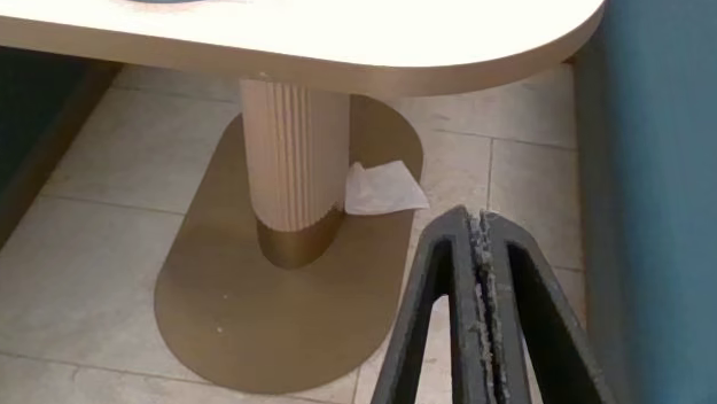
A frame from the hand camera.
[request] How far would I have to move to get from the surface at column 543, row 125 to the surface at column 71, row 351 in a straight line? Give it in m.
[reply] 1.01 m
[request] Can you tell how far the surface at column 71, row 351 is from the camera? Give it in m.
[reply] 1.12 m
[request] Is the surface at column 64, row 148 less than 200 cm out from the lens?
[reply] yes
